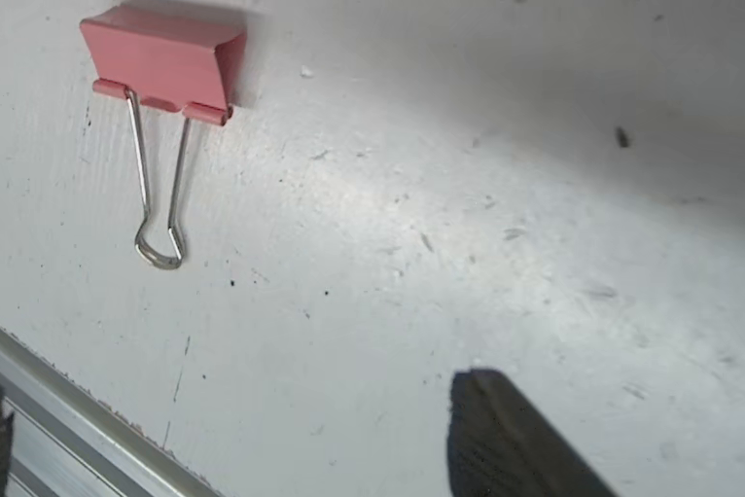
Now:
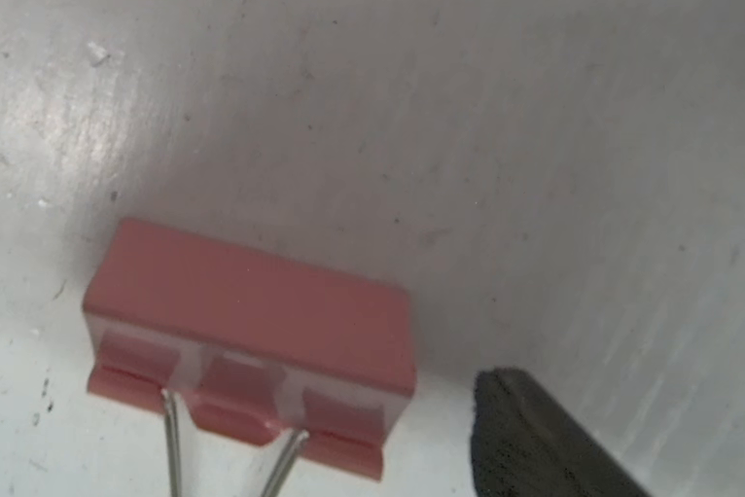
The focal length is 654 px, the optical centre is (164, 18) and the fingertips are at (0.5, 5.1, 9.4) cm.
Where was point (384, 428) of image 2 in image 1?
[219, 90]
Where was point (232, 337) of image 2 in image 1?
[144, 43]
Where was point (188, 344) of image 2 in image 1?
[133, 52]
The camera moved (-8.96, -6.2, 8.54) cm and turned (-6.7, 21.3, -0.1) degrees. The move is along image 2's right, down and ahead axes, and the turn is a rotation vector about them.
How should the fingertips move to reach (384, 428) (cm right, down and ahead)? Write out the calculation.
In image 1: (219, 90)
Lens distortion: small
Corrected for the turn = (219, 90) rotated by (6.7, -21.3, 0.1) degrees = (-30, 14)
Shift in x = -30 - 384 = -414 px
Pixels from centre = -30 - 164 = -194 px
Depth = (focal length * move right - pixels from centre * move ahead) / shift = (654 * (-8.96) - (-194) * 8.54) / (-414) = (-5859.84 - (-1656.76)) / (-414) = -4203.08 / (-414) = 10.2 cm
Right of the camera ≈ 3.4 cm
Down from the camera ≈ 6.0 cm
Offset = (right, down, depth) - fingertips = (3.4, 6.0, 10.2) - (0.5, 5.1, 9.4) = (2.9, 0.9, 0.8) cm
Between the fingers? maybe
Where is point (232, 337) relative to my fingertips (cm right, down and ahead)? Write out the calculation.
In image 1: (144, 43)
Lens distortion: small
Corrected for the turn = (144, 43) rotated by (6.7, -21.3, 0.1) degrees = (-115, -36)
Shift in y = -36 - 337 = -373 px
Pixels from centre = -36 - 18 = -54 px
Depth = (focal length * move down - pixels from centre * move ahead) / shift = (654 * (-6.2) - (-54) * 8.54) / (-373) = (-4054.8 - (-461.16)) / (-373) = -3593.64 / (-373) = 9.6 cm
Right of the camera ≈ 1.0 cm
Down from the camera ≈ 4.4 cm
Offset = (right, down, depth) - fingertips = (1.0, 4.4, 9.6) - (0.5, 5.1, 9.4) = (0.5, -0.7, 0.2) cm
Between the fingers? yes
